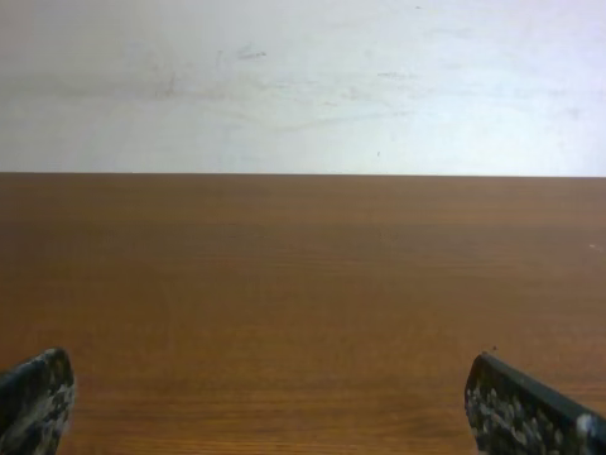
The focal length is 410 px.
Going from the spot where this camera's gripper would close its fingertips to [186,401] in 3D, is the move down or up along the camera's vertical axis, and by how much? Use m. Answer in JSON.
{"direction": "down", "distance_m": 0.087}

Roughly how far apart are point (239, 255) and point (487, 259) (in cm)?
26.4

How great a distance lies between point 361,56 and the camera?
1.798ft

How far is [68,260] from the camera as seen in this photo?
41.5 centimetres

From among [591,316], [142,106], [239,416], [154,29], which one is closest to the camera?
[239,416]

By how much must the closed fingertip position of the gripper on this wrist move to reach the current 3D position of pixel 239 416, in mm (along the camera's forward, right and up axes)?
(176, -36, -93)

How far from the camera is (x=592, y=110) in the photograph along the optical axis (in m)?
0.596

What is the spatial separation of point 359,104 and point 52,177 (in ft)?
1.537

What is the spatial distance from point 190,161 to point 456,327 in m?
0.439

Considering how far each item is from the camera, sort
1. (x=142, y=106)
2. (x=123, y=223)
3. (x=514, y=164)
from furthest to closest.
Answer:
(x=514, y=164) → (x=142, y=106) → (x=123, y=223)

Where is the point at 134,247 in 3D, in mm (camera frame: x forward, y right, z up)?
(443, -187, -22)

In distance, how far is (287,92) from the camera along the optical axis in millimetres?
568

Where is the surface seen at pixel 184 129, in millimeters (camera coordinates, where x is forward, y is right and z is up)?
(589, -173, 143)

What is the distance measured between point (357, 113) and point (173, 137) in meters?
0.270

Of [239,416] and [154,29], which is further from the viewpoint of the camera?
[154,29]

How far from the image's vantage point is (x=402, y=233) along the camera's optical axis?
487 millimetres

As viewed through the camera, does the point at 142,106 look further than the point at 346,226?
Yes

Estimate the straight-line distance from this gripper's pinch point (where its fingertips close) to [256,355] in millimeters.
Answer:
233

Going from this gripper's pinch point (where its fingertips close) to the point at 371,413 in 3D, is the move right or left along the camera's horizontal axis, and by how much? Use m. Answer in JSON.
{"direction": "right", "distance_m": 0.053}

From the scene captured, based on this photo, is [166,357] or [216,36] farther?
[216,36]

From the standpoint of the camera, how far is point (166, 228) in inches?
18.94

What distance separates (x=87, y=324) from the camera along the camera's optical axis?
1.110 ft

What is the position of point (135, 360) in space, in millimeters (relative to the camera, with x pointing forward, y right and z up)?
(307, -129, -103)

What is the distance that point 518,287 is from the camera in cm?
40.6

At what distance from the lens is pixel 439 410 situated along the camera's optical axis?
0.928ft

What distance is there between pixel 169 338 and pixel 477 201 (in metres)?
0.436

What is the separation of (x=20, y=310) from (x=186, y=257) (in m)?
0.157
